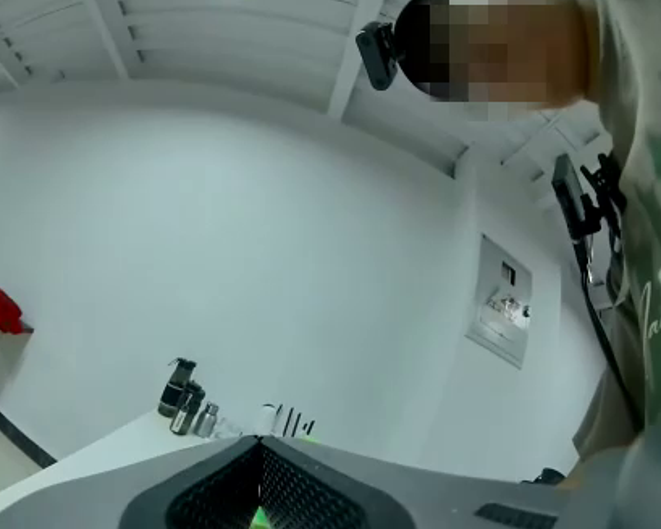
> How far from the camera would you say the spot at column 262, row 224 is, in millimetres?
I'd estimate 1245mm.
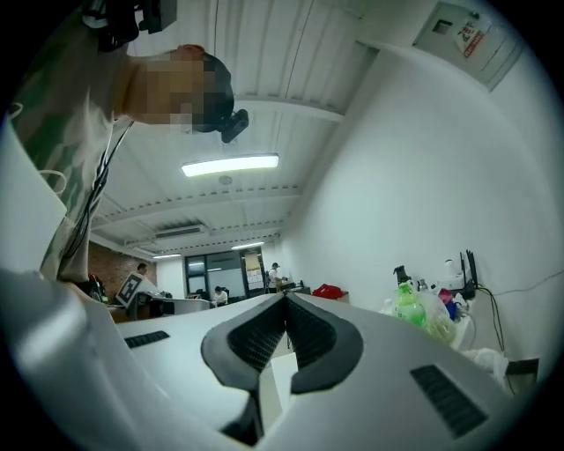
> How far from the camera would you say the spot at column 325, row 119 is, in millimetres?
I'd estimate 1409mm.
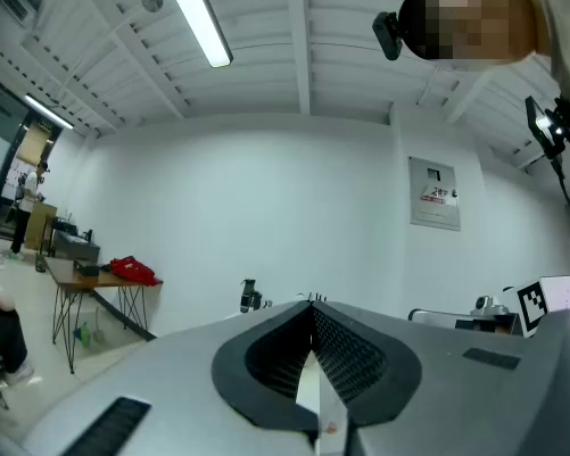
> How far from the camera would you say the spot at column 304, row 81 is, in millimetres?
I'd estimate 1242mm.
